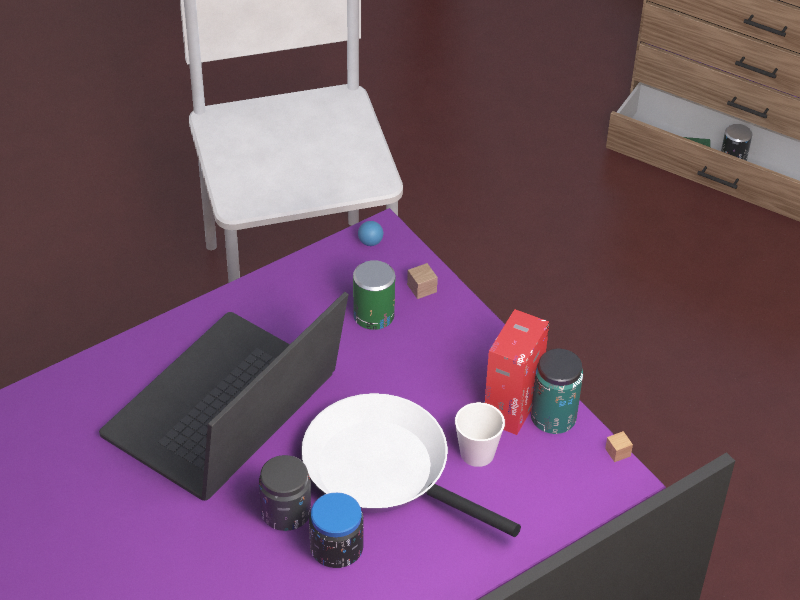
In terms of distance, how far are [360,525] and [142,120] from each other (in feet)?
7.785

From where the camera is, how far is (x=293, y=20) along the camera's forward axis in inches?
156.67

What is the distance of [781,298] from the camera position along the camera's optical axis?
14.246ft

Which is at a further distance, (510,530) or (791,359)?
(791,359)

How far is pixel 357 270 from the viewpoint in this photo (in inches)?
118.05

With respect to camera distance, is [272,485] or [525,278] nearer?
[272,485]

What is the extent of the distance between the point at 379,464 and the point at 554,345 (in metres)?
1.451

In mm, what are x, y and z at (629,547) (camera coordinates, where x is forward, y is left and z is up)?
(2597, -350, -377)

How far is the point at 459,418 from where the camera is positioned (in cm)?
281.9

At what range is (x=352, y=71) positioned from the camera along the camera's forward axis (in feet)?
13.517

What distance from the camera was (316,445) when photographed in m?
2.845

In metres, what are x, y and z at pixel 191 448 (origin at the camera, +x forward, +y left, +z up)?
(2.843, 0.348, -0.248)

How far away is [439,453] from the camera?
2824 millimetres

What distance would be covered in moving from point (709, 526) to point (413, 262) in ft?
2.540

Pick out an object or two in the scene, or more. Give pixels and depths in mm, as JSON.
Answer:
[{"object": "cube", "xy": [618, 446], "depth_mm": 2838}, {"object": "pan", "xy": [384, 456], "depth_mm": 2849}]

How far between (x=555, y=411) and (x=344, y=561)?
1.456 feet

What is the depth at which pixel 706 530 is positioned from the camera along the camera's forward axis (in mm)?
2735

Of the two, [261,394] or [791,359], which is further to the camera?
[791,359]
